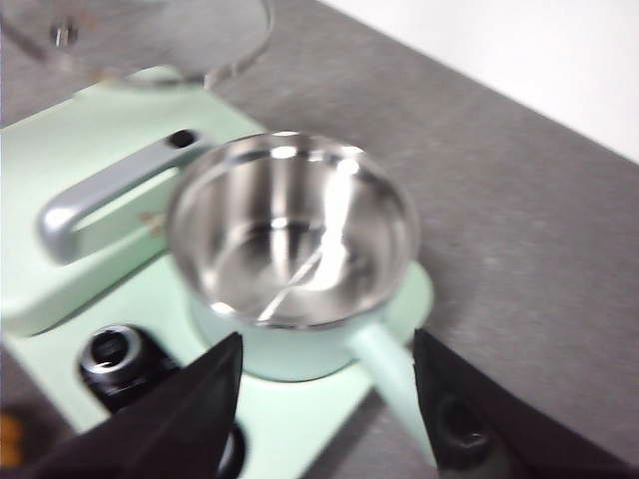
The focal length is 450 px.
In this image, which is closer: the spot at column 596, row 207 or the spot at column 221, row 367?
The spot at column 221, row 367.
need distance the spot at column 611, row 458 to the spot at column 221, row 367
7.4 cm.
Kindly provide the distance between the spot at column 596, row 207 and the spot at column 413, row 304.
31.0 cm.
Along the viewing direction, how far away is the spot at column 505, row 457?
7.1 cm.
Between the spot at column 611, row 458 and the spot at column 563, row 202, how much farther out is the latter?
45.7 cm.
Which has the larger depth value, the spot at column 413, row 304 or the spot at column 497, row 255?
The spot at column 497, row 255.
